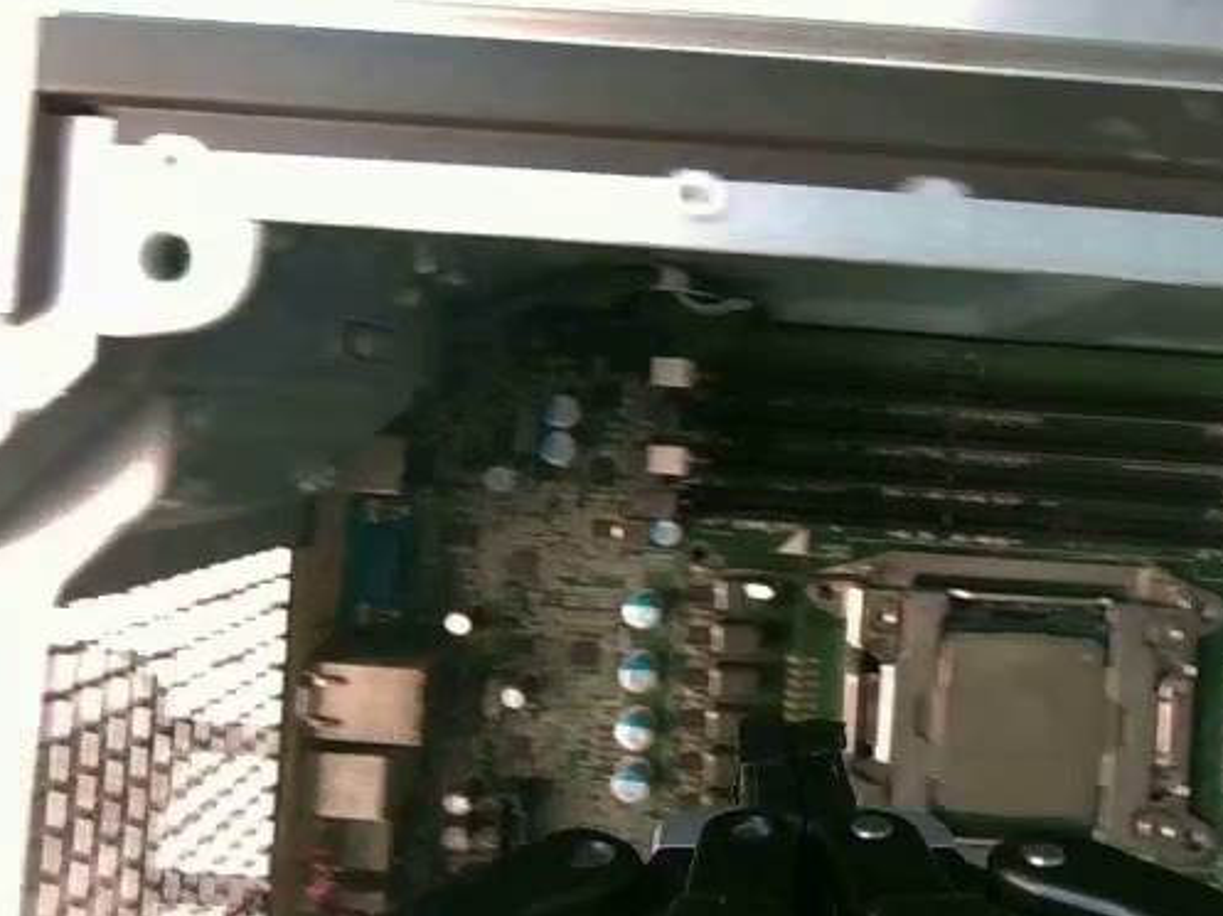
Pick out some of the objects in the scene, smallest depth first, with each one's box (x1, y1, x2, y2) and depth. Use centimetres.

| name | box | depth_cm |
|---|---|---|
| blue silver capacitor | [610, 758, 652, 805] | 22.9 |
| blue silver capacitor | [618, 650, 659, 694] | 22.9 |
| blue silver capacitor | [613, 707, 657, 753] | 23.0 |
| blue silver capacitor | [620, 589, 664, 630] | 23.1 |
| blue silver capacitor | [539, 428, 578, 470] | 23.2 |
| blue silver capacitor | [541, 394, 583, 428] | 23.2 |

